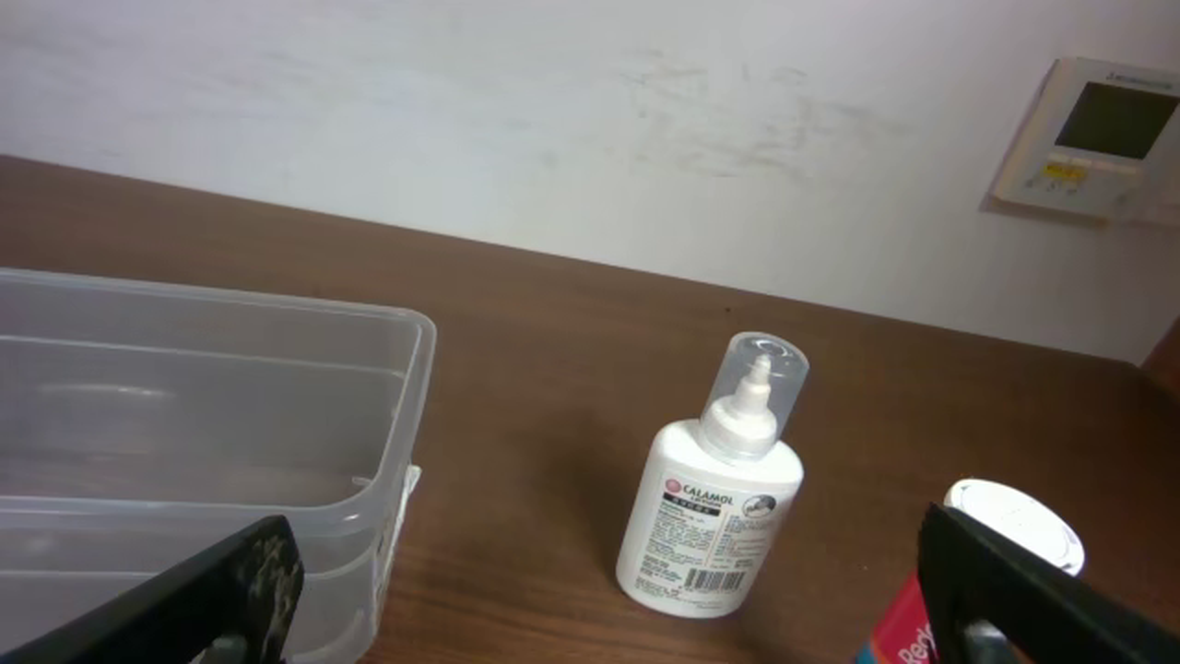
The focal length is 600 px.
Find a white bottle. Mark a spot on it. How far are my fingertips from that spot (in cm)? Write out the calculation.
Where the fingertips would meet: at (583, 549), depth ≈ 9.5 cm
White bottle: at (723, 473), depth ≈ 23.9 cm
Forward = object depth - fingertip depth = 23.9 - 9.5 = 14.4 cm
Right of the fingertips ≈ 5.6 cm
Down from the fingertips ≈ 2.2 cm
Total distance = sqrt(forward^2 + right^2 + down^2) = sqrt(14.4^2 + 5.6^2 + 2.2^2) = 15.6 cm
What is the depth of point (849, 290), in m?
0.622
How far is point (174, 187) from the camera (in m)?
0.628
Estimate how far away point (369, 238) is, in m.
0.595
